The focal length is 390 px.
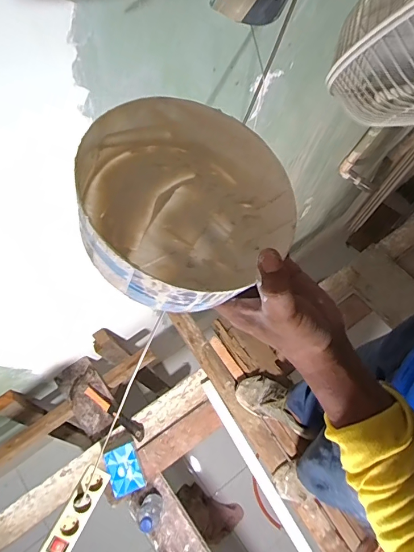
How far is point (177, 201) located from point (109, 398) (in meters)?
1.143

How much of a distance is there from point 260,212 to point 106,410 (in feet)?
3.667

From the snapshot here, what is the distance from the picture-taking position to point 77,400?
131.4cm

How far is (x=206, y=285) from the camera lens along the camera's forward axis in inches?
13.40

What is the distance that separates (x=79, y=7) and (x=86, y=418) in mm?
1218

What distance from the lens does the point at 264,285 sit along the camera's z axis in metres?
0.290

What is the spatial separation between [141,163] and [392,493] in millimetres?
363

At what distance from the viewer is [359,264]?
1526 mm

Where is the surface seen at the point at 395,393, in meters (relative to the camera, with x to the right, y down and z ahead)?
(0.178, 0.111, 0.369)

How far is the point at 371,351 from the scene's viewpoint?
2.359 feet

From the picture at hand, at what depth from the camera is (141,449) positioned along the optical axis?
4.220 feet

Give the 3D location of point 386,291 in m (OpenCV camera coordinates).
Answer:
(0.688, 0.058, 1.499)

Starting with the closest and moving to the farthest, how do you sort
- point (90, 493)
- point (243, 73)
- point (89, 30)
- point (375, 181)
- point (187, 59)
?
point (89, 30) → point (187, 59) → point (243, 73) → point (90, 493) → point (375, 181)

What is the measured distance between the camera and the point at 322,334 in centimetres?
32.4

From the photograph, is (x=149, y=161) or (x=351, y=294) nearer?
(x=149, y=161)

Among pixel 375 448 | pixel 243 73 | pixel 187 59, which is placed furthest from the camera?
pixel 243 73

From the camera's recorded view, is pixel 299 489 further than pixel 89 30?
Yes

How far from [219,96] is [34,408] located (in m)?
1.178

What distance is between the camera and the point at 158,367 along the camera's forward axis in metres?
2.492

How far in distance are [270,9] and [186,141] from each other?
0.874 feet

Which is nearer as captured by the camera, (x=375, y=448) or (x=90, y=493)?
(x=375, y=448)

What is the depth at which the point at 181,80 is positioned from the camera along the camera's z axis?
0.571 meters

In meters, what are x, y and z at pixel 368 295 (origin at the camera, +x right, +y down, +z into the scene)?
(0.620, 0.076, 1.504)
